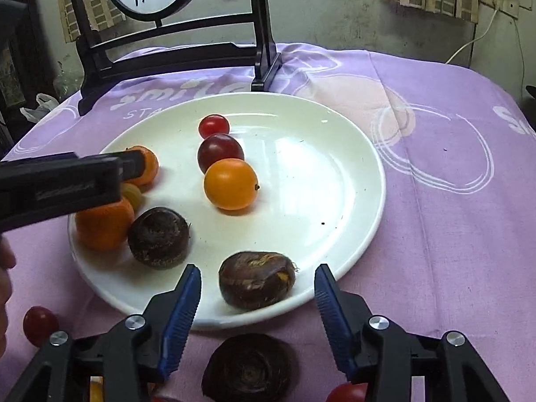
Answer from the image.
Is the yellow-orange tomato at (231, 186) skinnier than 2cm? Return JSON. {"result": false}
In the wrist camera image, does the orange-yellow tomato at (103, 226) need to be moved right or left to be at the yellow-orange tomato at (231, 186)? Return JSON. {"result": "right"}
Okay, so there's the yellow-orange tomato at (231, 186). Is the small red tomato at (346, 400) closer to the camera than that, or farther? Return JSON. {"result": "closer"}
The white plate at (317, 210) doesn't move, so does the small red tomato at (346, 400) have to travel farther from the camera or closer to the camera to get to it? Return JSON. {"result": "farther"}
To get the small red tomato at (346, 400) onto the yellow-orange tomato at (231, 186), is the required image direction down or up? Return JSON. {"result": "up"}
